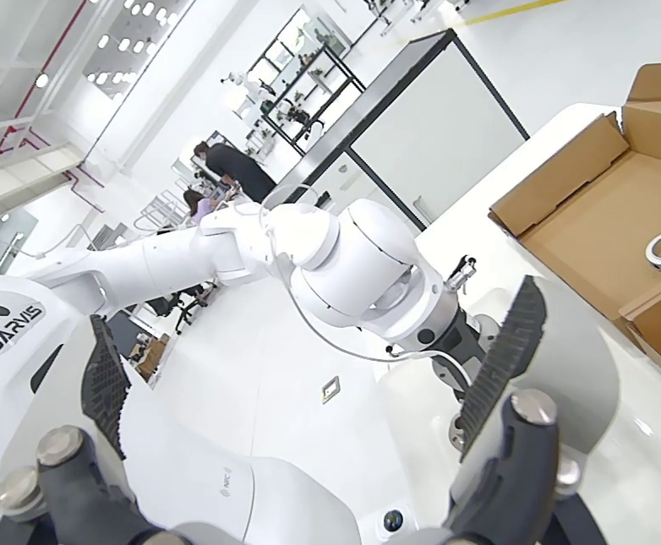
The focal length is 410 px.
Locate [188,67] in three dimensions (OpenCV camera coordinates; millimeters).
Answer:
(-1983, -2763, 5518)

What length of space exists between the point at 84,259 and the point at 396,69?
3.188 feet

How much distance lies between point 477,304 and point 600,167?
27.5 cm

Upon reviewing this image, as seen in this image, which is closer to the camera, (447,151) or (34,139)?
(447,151)

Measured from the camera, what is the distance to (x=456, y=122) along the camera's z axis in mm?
1065

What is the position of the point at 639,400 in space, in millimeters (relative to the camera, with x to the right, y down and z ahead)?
(285, 119, 368)

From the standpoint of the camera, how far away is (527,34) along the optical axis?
3.305m

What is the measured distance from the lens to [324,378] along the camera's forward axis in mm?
2195

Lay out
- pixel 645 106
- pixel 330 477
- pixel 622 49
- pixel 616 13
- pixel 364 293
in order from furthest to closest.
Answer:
pixel 616 13 > pixel 622 49 > pixel 330 477 > pixel 645 106 > pixel 364 293

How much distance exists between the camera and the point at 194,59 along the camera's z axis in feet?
18.008

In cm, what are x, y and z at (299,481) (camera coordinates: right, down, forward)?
(-4.7, 27.3, 51.0)

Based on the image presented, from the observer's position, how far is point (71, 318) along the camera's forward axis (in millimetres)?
418

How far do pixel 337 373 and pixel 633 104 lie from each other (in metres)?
1.782

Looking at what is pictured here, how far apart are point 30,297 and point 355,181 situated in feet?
2.694

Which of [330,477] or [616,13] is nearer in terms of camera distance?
[330,477]

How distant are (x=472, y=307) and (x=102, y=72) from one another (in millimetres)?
6676

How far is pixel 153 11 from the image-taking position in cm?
536.7

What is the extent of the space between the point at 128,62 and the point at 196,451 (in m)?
6.552

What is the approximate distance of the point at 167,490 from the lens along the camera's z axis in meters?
0.388

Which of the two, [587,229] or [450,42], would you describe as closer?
[587,229]

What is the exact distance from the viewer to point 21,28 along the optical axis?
177.50 inches

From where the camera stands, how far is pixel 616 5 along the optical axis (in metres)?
2.459

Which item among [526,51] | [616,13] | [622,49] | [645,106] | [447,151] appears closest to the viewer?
[645,106]
